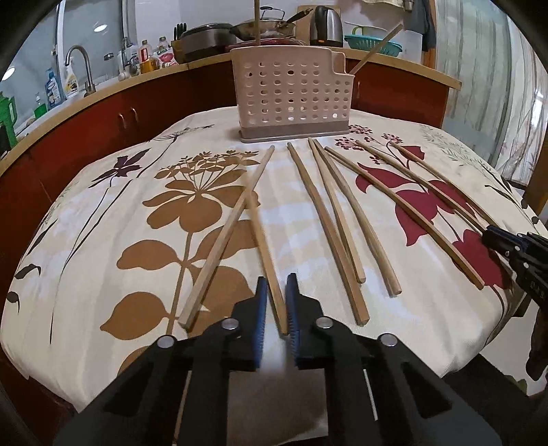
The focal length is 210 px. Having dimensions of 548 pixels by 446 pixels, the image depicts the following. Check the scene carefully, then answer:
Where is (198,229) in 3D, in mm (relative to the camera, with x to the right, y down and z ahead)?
(-65, -1, 169)

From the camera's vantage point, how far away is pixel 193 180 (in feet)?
0.742

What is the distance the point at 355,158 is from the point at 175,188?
8.95 inches

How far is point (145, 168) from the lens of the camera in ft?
0.868

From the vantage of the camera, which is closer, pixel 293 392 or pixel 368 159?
pixel 293 392

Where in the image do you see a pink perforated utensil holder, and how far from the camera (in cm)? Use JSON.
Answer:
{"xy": [291, 99], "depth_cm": 25.7}

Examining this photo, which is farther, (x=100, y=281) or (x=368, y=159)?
(x=368, y=159)

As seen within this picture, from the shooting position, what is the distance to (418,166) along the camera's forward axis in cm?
24.3

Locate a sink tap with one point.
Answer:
(88, 67)

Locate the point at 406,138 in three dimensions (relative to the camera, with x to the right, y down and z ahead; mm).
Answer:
(256, -180, 324)

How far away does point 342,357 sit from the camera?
55 mm

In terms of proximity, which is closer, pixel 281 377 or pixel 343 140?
pixel 281 377

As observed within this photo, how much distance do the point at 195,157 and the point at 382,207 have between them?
25.1 centimetres

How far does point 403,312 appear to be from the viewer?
110 millimetres

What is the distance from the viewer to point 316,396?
0.268 ft

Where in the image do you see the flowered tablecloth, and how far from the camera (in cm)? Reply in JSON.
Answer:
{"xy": [103, 240], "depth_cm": 16.4}

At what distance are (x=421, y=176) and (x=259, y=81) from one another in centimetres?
25.2

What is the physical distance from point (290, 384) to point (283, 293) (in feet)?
0.187

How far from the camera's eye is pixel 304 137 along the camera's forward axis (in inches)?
11.82

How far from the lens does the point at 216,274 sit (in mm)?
140
